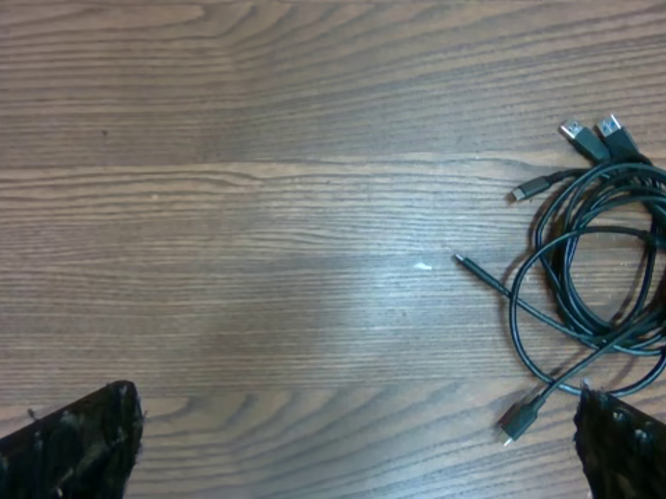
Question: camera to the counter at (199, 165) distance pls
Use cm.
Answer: The depth is 33.4cm.

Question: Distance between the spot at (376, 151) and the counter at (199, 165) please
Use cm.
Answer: My estimate is 12.9cm.

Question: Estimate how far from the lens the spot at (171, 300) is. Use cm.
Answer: Depth: 32.4cm.

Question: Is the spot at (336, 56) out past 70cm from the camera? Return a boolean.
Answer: False

